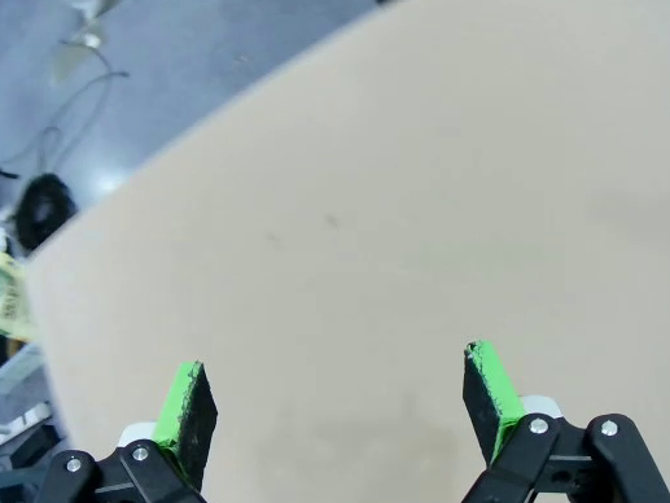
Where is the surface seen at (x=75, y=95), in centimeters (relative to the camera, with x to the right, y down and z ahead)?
(-135.6, -80.4, 209.1)

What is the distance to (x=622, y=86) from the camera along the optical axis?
407 mm

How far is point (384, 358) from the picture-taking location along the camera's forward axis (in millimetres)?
391

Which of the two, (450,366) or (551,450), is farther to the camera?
(450,366)

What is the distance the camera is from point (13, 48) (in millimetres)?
2498

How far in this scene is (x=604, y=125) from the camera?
400 millimetres

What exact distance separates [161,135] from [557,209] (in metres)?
1.76

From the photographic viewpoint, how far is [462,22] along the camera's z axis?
478 millimetres

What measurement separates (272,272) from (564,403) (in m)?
0.29

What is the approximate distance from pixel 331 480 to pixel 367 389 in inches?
3.38

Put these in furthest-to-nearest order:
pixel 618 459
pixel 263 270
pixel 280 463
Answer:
1. pixel 263 270
2. pixel 280 463
3. pixel 618 459

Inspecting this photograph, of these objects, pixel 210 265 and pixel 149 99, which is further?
pixel 149 99

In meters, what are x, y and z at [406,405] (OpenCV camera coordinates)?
(0.058, 0.129, 0.373)

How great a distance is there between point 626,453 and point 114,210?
0.56 m

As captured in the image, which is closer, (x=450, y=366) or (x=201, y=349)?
(x=450, y=366)

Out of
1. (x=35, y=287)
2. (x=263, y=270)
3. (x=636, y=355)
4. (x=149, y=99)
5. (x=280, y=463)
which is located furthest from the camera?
(x=149, y=99)

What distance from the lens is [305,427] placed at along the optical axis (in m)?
0.39

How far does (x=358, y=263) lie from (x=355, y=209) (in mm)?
54

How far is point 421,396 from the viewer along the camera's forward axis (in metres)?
0.37

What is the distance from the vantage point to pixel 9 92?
91.35 inches

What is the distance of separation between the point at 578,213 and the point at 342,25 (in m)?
1.63

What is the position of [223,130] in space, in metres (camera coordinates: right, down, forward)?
(-0.128, -0.137, 0.511)

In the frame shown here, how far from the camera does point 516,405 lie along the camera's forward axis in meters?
0.10
